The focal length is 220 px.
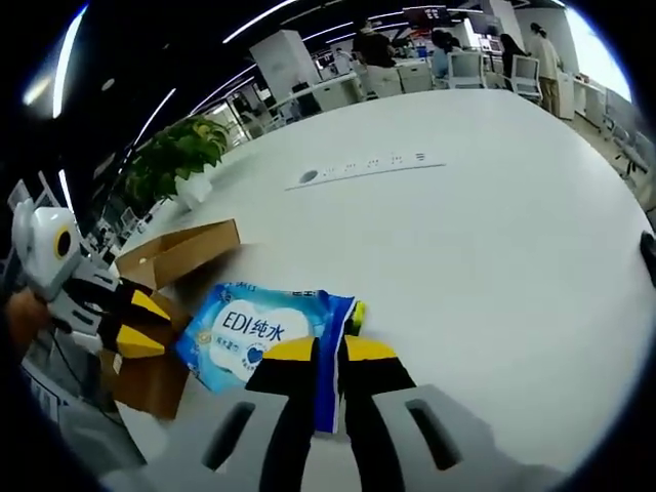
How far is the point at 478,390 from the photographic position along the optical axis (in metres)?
0.10

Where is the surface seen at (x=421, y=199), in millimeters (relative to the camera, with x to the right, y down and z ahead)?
(117, -54, 251)

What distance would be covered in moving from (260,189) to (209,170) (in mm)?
723

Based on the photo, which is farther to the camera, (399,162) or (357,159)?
(357,159)

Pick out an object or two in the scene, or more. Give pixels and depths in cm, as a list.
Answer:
- blue wipes pack [261, 333]: 15.8 cm
- white tabletop [492, 237]: 17.6 cm
- power strip [364, 166]: 35.6 cm
- potted plant [174, 154]: 46.8 cm
- open cardboard box [169, 261]: 19.4 cm

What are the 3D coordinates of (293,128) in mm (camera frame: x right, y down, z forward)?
(-144, -465, 790)

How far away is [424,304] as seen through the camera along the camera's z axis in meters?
0.17

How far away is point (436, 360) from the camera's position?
0.13 m

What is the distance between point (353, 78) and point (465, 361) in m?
3.22

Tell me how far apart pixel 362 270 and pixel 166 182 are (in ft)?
1.84

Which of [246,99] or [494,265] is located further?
[246,99]

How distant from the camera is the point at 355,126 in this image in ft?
1.74

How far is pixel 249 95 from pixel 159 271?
6.22 meters

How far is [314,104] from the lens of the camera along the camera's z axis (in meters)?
3.96

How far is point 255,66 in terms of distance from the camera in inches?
157.76

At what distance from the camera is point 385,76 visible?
6.011ft

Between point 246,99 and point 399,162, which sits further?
point 246,99

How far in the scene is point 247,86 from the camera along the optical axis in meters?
4.39
